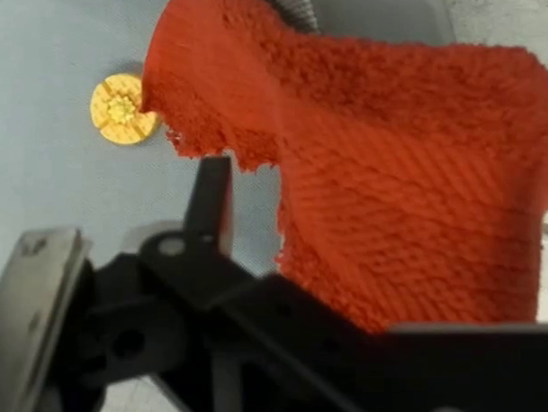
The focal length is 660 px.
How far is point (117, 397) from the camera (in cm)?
127.8
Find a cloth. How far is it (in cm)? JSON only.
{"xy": [415, 174], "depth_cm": 16.7}
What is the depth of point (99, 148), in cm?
69.7
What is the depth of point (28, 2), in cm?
68.5
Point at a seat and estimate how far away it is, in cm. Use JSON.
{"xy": [11, 31], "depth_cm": 69.8}
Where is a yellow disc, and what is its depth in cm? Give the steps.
Position in the image: (118, 102)
Edge pixels: (105, 78), (137, 143)
Size in the image = sqrt((137 - 105)^2 + (143 - 78)^2) = 72 px
Actual size ≈ 7.2 cm
Distance = focal length * actual size / size in the image = 660 * 7.2 / 72 = 66.0 cm
